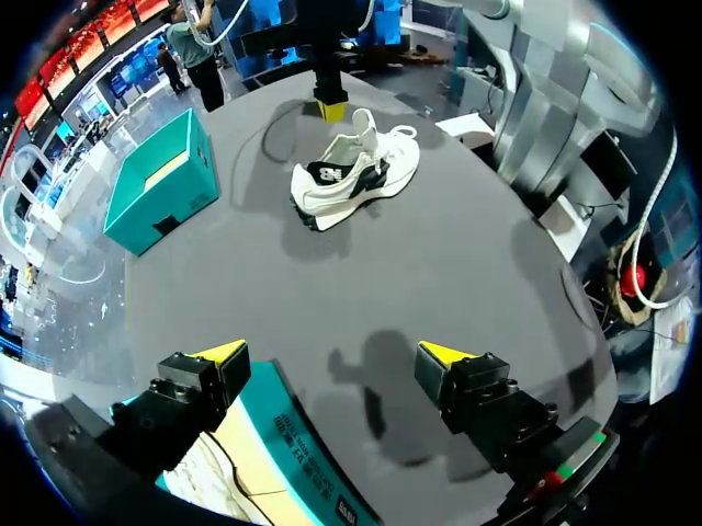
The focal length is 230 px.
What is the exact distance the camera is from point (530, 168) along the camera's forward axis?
1.848 feet

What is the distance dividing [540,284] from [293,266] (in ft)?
1.57

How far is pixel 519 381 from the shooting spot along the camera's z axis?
26.9cm

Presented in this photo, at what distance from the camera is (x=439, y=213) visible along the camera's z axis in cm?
41.4

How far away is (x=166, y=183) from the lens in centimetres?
36.8

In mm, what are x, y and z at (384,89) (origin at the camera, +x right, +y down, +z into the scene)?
(480, -1972, 2089)

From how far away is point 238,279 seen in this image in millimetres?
398

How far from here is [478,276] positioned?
1.167 ft

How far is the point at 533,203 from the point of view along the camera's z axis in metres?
0.68

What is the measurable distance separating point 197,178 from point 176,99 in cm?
592.4

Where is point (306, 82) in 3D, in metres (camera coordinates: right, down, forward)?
(-0.146, -0.730, 0.732)

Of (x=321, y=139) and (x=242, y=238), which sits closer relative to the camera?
(x=242, y=238)

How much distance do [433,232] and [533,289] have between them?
0.24m

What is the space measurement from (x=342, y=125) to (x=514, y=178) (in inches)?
25.26

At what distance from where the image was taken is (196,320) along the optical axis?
1.219 ft

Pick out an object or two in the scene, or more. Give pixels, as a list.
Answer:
- shoe [351,169]

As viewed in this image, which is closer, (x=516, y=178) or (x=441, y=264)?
(x=441, y=264)

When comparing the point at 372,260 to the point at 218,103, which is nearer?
the point at 372,260
